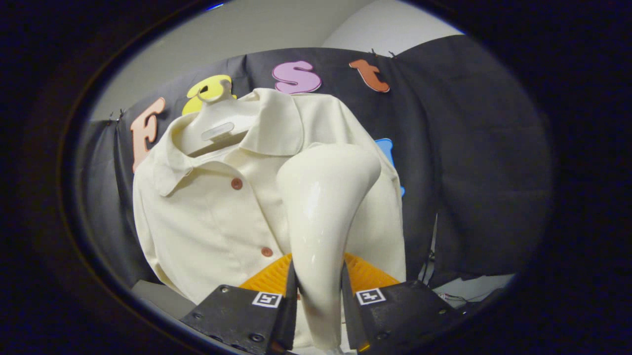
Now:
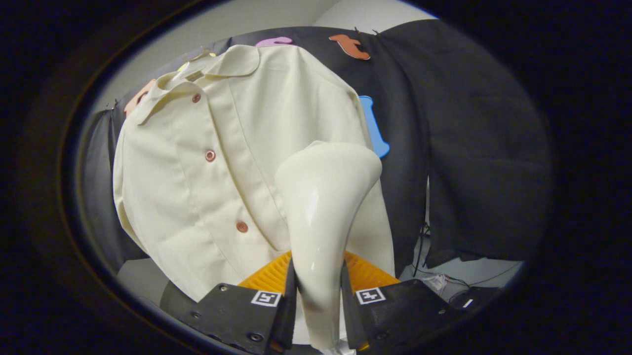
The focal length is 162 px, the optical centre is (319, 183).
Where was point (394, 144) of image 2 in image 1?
[409, 184]
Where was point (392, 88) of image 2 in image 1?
[409, 123]
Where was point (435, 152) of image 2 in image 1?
[445, 187]
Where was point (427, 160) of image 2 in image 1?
[437, 195]
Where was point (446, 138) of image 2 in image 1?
[457, 174]
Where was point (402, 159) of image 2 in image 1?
[415, 198]
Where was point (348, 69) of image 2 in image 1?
[368, 103]
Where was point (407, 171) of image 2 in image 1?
[419, 209]
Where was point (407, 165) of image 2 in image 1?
[420, 203]
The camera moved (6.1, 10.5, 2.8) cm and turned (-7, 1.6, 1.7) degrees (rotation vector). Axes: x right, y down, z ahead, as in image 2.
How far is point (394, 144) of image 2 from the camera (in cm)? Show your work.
Same point in image 1: (409, 184)
Lens distortion: too large to triangulate
Estimated depth ≈ 62.4 cm
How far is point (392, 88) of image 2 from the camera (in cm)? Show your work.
Same point in image 1: (409, 123)
Lens distortion: too large to triangulate
Estimated depth ≈ 59.2 cm
